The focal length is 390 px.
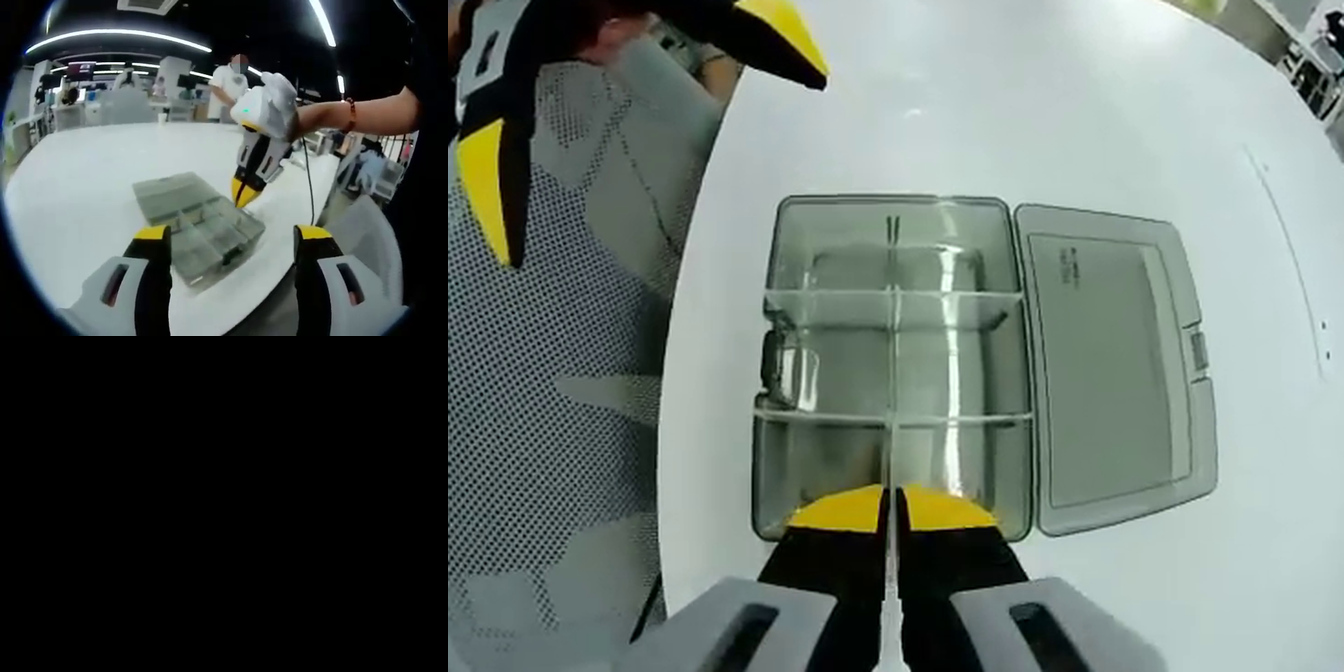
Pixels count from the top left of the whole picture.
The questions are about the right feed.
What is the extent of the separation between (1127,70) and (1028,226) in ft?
1.090

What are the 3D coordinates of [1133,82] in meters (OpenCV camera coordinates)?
(0.266, -0.272, 0.298)

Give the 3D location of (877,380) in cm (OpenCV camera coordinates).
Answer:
(-1.0, 2.4, 20.6)

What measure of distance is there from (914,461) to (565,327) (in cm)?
22.6

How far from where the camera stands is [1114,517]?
0.153m

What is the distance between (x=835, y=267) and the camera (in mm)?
222

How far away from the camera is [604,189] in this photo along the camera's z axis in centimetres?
19.2

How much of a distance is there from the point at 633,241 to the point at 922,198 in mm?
199

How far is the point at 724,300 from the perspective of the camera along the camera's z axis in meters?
0.217

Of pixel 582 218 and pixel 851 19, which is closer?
pixel 582 218

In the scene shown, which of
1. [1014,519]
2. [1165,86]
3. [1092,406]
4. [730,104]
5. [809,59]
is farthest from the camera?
[1165,86]

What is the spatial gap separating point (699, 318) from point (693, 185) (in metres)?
0.123

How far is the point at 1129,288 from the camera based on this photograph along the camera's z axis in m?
0.194

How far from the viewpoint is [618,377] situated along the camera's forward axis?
210 millimetres

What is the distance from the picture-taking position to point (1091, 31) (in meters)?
0.327

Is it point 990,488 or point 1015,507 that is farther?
point 990,488

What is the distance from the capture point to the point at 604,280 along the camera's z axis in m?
0.202

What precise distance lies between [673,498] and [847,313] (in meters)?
0.149

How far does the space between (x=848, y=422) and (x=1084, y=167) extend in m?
0.251

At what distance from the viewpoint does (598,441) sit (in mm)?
189

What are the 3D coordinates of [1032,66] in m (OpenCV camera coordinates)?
(0.136, -0.257, 0.291)

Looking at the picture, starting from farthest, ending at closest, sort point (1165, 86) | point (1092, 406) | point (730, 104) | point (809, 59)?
point (1165, 86), point (730, 104), point (1092, 406), point (809, 59)

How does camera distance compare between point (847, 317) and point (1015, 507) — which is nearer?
point (1015, 507)
